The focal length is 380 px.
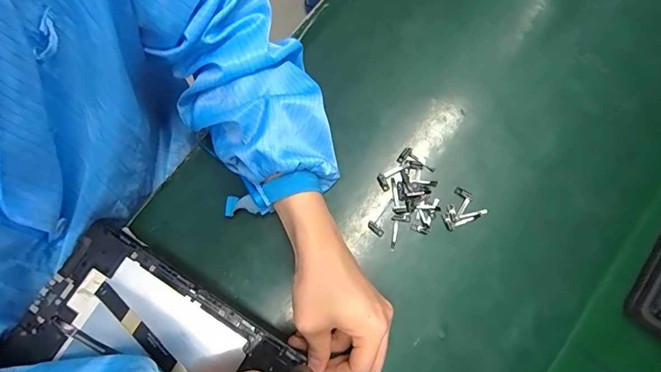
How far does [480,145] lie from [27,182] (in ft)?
1.229

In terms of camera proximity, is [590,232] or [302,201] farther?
[590,232]

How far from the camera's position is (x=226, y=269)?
36.9 cm

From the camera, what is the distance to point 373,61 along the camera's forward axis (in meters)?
0.409

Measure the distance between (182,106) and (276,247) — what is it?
0.169m

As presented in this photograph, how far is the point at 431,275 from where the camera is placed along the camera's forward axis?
0.362 meters

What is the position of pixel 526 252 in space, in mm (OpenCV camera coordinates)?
(186, 63, 361)

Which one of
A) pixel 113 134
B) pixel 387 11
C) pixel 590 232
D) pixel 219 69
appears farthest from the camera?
pixel 387 11

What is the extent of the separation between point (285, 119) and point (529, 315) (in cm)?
28.3

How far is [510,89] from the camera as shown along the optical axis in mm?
398

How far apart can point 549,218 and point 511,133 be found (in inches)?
3.65

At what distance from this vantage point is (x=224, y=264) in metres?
0.369

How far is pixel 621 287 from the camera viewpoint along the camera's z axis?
0.357m

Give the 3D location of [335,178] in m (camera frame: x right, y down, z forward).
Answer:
(0.005, -0.007, 0.361)

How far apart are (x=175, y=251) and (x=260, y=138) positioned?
163 mm

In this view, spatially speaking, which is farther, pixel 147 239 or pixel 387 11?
pixel 387 11

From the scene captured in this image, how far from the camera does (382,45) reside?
412 millimetres

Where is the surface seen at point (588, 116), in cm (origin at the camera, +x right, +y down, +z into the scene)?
(26.6, -7.1, 39.3)

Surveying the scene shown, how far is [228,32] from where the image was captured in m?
0.326

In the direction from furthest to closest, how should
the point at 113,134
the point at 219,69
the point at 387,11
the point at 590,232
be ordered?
the point at 387,11 → the point at 590,232 → the point at 219,69 → the point at 113,134

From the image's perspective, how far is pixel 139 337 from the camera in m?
0.329

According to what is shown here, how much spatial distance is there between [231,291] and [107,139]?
17.5cm
